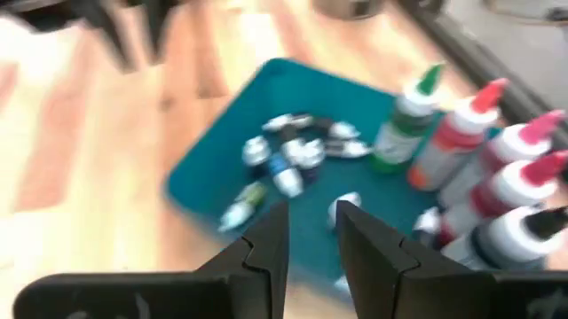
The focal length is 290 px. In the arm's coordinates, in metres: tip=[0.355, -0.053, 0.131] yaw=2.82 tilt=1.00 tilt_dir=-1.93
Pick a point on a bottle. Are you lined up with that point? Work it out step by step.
Bottle: pixel (458, 137)
Spot straight below the gripper: (286, 295)
Gap right in the image ≈ 0.130 m
Gap up in the image ≈ 0.100 m
Image right, in the arm's axes = (cos(yaw), sin(yaw)) = (cos(2.82), sin(2.82)) = (-0.949, 0.316)
Image up, in the arm's axes = (-sin(yaw), cos(yaw)) = (-0.316, -0.949)
Move = gap right × image right + gap up × image up = 0.130 × (-0.949, 0.316) + 0.100 × (-0.316, -0.949) = (-0.155, -0.054) m
New position = tip + move = (0.355, -0.053) + (-0.155, -0.054) = (0.200, -0.107) m
Distance to move = √((-0.155)² + (-0.054)²) = 0.164 m
Lined up (within 0.02 m)? 0.164 ≥ 0.02, so no
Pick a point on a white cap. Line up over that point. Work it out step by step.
White cap: pixel (287, 180)
Spot straight below the gripper: (286, 295)
Gap right in the image ≈ 0.000 m
Gap up in the image ≈ 0.096 m
Image right, in the arm's axes = (cos(yaw), sin(yaw)) = (cos(2.82), sin(2.82)) = (-0.949, 0.316)
Image up, in the arm's axes = (-sin(yaw), cos(yaw)) = (-0.316, -0.949)
Move = gap right × image right + gap up × image up = 0.000 × (-0.949, 0.316) + 0.096 × (-0.316, -0.949) = (-0.030, -0.091) m
New position = tip + move = (0.355, -0.053) + (-0.030, -0.091) = (0.325, -0.144) m
Distance to move = √((-0.030)² + (-0.091)²) = 0.096 m
Already lined up (within 0.02 m)? 0.096 ≥ 0.02, so no
